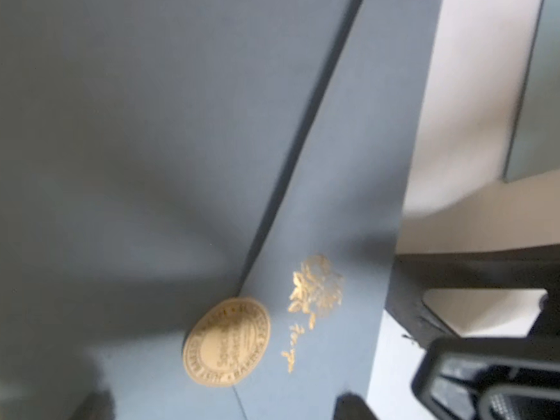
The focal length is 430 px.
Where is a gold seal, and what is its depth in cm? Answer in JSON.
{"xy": [228, 339], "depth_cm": 11.7}
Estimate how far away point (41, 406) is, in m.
0.094
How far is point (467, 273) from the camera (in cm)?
13.7
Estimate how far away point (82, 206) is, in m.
0.084
